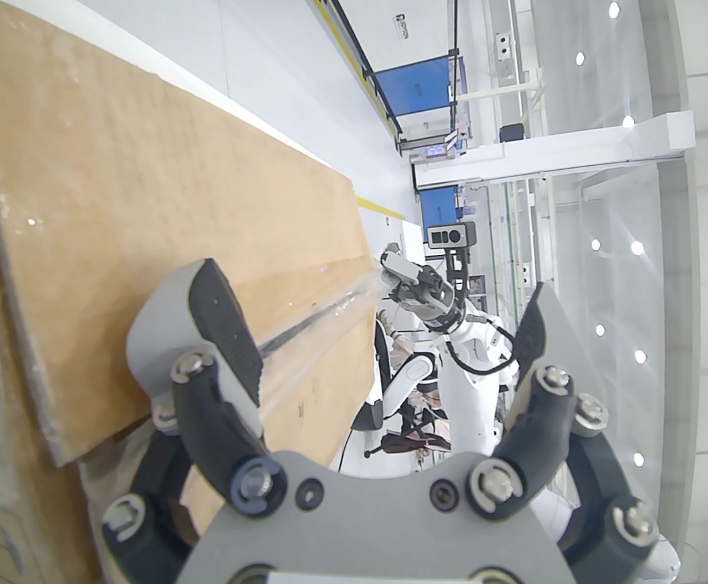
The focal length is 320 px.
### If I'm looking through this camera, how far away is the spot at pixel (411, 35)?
about 314.3 cm

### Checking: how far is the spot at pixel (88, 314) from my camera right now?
about 9.6 cm

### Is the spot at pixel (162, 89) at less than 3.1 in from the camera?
no

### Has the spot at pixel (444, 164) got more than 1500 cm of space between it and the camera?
no

